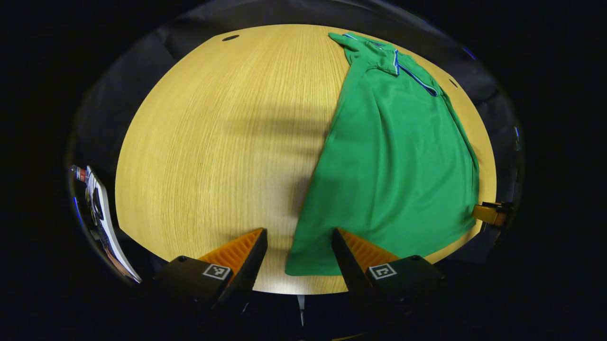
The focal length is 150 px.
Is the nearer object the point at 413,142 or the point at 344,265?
the point at 344,265

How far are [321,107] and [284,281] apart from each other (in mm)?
204

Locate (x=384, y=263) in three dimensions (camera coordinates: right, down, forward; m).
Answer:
(0.052, 0.064, 0.068)

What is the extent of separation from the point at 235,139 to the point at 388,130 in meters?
0.154

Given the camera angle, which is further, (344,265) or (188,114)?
(188,114)

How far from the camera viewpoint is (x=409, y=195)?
124 millimetres

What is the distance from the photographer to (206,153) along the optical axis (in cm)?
12.6

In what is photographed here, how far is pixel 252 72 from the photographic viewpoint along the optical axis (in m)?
0.141

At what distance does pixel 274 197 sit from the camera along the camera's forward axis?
0.410 ft

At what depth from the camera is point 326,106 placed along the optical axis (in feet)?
0.454

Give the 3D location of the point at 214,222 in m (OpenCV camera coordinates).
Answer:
(-0.081, 0.053, 0.119)

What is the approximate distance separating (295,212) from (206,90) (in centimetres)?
19.2

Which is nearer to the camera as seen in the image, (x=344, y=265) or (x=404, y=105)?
(x=344, y=265)

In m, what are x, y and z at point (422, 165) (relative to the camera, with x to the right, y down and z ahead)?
(0.137, -0.010, 0.131)

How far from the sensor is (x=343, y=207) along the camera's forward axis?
12.4 centimetres

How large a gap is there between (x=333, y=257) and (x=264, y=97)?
191mm

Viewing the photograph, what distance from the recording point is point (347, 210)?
124 mm

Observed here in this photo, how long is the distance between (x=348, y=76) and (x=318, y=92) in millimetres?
53

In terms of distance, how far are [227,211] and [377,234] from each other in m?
0.140

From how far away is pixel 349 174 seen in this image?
129 mm

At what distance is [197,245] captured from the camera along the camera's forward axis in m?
0.114
